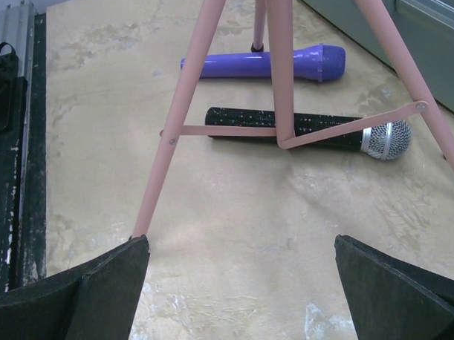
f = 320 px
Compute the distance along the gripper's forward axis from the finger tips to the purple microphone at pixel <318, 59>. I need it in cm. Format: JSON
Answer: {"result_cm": 32.0}
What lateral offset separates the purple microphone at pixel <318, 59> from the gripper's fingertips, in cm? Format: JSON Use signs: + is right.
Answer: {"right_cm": 10.1}
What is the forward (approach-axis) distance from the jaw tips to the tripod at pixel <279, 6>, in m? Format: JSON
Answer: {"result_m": 0.160}
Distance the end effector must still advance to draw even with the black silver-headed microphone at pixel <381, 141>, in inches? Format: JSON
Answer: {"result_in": 7.2}
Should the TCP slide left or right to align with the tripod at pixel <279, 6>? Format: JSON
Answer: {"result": "right"}
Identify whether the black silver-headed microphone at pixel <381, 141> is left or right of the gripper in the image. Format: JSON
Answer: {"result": "right"}
